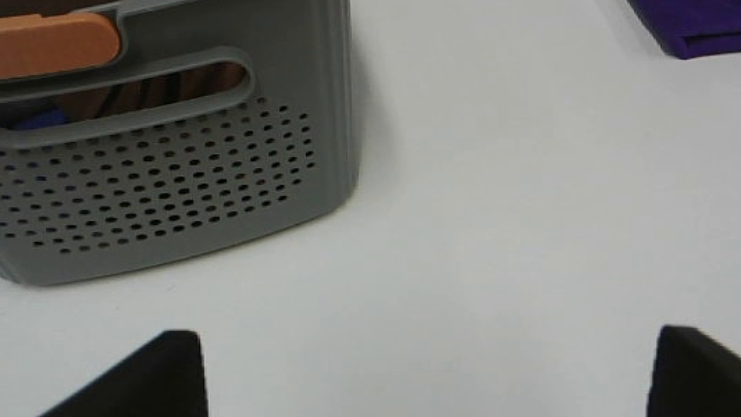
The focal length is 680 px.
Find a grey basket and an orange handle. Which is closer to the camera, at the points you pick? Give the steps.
Grey basket: pixel (117, 193), depth ≈ 36.4 cm
Orange handle: pixel (28, 46), depth ≈ 27.7 cm
Compare the depths: 27.7 < 36.4
Closer to the camera: orange handle
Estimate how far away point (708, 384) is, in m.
0.100
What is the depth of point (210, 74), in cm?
38.1
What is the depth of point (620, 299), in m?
0.423
